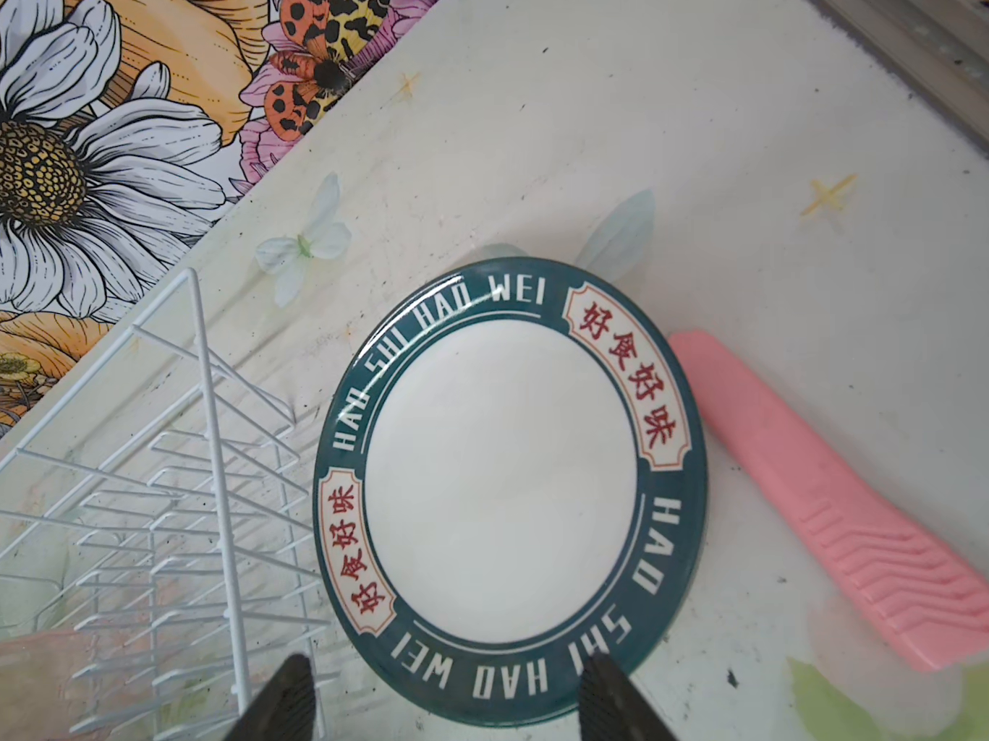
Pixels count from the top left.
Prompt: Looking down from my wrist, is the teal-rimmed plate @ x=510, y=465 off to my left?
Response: no

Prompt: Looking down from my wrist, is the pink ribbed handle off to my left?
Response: no

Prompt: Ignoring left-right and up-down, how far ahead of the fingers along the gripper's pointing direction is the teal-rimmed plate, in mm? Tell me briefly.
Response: 144 millimeters or so.

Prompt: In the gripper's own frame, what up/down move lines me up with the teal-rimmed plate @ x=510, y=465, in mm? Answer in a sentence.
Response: The gripper should go 50 millimeters down.

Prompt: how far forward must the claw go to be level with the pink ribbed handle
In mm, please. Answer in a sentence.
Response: It's 53 millimeters.

